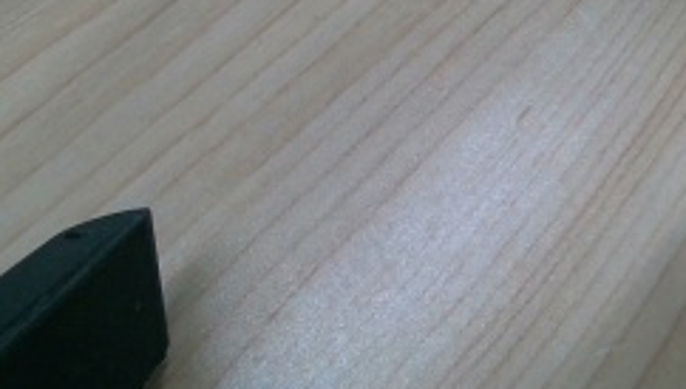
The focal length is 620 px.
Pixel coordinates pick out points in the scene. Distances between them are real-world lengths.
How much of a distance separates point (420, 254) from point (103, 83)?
9.4 cm

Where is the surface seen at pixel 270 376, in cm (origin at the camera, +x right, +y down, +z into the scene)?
(-1.5, 3.8, 13.0)

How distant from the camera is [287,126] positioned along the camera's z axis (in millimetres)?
157

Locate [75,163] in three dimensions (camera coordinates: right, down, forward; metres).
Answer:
(-0.065, -0.008, 0.155)

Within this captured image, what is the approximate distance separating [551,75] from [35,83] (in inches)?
5.33

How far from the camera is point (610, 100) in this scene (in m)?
0.155

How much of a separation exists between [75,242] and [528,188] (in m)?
0.101

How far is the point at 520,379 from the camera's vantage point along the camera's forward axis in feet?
0.409

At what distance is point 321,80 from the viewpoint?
6.40 inches

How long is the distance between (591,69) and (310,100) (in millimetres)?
75

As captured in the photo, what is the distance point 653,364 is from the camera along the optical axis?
0.404 feet

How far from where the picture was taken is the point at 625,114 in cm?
15.2

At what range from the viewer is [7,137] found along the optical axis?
0.160m

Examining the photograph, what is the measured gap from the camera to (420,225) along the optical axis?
0.468 ft

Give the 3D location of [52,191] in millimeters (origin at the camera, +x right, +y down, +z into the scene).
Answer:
(-69, -1, 152)

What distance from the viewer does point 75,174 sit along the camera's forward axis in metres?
0.154

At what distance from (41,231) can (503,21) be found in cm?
12.9

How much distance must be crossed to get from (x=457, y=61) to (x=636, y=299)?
75mm
